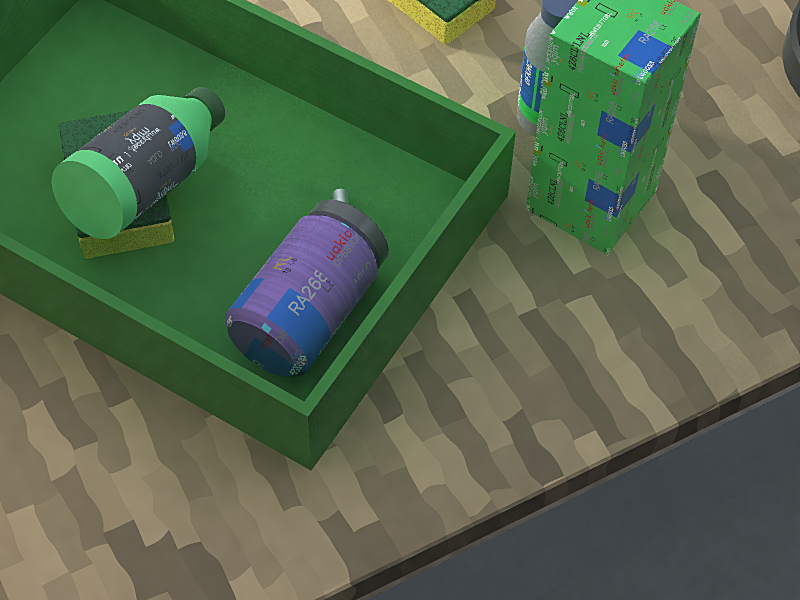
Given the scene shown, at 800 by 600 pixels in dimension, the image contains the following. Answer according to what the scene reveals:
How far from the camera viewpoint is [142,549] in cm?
106.5

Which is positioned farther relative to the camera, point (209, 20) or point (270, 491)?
point (209, 20)

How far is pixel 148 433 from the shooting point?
1.109m

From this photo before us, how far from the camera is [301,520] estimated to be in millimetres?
1078

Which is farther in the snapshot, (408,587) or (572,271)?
(572,271)

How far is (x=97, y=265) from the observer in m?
1.174

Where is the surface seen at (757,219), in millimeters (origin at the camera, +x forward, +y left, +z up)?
(1208, -256, 58)

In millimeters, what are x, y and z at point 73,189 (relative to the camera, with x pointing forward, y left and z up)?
(1102, 214, 72)

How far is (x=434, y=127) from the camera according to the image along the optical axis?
118.8cm

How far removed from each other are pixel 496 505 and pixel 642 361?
0.149 metres

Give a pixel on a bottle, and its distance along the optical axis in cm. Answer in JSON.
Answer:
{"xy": [136, 161], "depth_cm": 109.9}

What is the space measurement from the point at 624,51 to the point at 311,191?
275mm

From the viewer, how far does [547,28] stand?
1158 mm

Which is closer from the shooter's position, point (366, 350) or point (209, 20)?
point (366, 350)

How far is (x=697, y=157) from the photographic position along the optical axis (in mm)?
1237

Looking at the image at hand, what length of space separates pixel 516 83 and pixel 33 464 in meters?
0.459

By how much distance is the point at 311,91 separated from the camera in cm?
124.0

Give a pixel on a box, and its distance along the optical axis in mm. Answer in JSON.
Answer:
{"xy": [608, 114], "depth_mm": 1071}

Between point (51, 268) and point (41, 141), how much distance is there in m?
0.177
